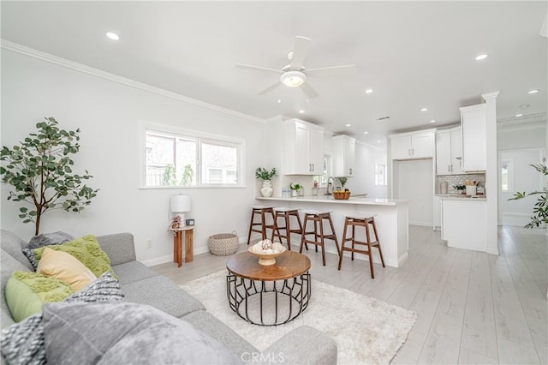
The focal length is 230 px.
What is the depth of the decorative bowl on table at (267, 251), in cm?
218.2
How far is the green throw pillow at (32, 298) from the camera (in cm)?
96.2
